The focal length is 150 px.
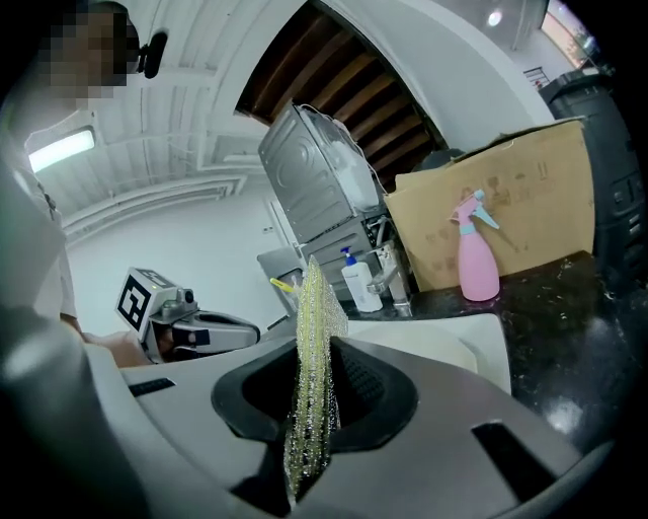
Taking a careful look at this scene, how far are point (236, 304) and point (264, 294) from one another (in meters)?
0.435

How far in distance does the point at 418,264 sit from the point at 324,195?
1.955ft

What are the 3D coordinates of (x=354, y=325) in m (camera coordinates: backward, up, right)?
(-0.435, -0.201, 0.102)

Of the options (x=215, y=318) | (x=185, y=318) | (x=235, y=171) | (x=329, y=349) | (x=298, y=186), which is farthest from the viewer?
(x=235, y=171)

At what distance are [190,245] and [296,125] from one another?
6.423 ft

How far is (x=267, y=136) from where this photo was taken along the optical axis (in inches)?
34.54

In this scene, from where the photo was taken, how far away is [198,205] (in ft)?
6.071

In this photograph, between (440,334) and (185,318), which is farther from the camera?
(440,334)

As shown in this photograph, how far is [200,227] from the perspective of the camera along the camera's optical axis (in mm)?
1819

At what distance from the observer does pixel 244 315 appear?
1.901 m

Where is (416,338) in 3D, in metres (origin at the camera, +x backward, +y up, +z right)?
(-0.278, -0.170, 0.206)

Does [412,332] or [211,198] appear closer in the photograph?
[412,332]

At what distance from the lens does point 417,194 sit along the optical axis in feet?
0.962

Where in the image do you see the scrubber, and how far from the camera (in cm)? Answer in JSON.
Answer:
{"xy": [312, 374], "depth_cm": 7.2}

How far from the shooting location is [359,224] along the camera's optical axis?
716 mm

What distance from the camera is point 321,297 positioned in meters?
0.102

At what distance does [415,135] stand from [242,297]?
3.129 m

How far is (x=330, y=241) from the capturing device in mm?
863
